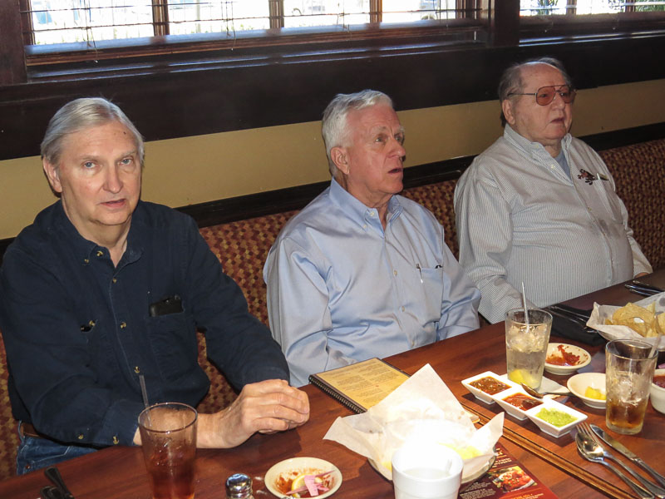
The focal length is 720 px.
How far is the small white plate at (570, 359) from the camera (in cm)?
175.5
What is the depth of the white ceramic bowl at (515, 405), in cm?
151.2
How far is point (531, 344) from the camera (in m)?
1.638
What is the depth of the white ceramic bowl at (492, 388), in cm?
159.5
